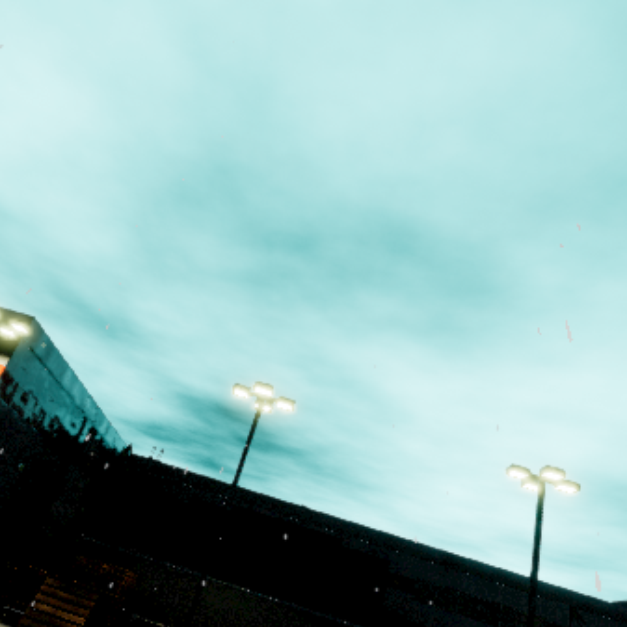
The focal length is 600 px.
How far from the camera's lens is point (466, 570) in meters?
42.9

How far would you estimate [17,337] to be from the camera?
25.1m

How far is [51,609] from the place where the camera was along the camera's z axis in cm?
1964

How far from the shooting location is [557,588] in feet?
140

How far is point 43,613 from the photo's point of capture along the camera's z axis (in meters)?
19.9

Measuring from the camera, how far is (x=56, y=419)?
31141 millimetres
